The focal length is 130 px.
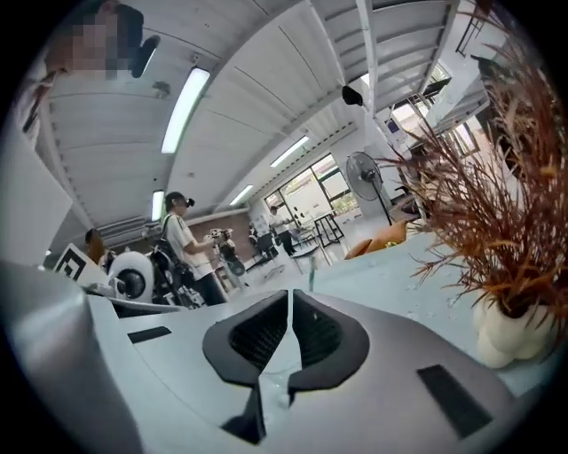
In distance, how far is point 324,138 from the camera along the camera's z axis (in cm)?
383.1

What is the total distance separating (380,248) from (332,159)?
12.684ft

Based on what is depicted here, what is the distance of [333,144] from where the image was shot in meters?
3.81

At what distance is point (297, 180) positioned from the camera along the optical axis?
4.61 m

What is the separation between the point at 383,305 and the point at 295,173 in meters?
4.80

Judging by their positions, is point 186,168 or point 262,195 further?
point 262,195

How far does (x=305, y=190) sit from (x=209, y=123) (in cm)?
349.9

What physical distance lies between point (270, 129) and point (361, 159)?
6.498ft

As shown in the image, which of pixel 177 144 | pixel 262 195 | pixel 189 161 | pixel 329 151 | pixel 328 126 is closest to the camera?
pixel 177 144

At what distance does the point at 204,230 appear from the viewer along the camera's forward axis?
4107mm

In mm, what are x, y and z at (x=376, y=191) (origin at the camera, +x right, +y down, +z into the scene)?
(1317, -514, 1784)

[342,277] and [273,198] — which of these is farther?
[273,198]

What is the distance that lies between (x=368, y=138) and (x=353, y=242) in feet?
10.53

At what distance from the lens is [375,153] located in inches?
124.71

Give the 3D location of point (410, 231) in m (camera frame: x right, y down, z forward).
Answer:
(1.087, 0.052, 0.963)

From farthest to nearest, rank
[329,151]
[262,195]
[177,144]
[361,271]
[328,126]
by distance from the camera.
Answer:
[262,195] → [329,151] → [328,126] → [177,144] → [361,271]

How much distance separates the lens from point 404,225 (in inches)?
44.50

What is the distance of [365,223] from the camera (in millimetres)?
3246

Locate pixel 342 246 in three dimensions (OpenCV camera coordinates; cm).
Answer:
(111.3, 43.9, 269.8)

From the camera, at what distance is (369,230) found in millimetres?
2665

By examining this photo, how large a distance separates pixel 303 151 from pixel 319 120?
4.287ft

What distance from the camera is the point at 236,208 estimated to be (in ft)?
15.21

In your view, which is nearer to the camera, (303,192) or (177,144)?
(177,144)
